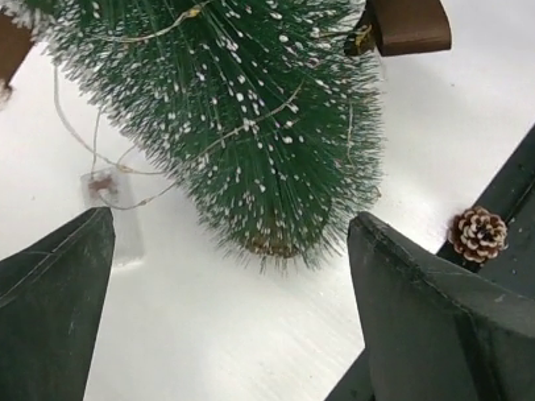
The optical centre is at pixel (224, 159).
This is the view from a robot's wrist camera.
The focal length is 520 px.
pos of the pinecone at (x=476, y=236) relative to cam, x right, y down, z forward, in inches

[7.4, 2.3, 15.0]

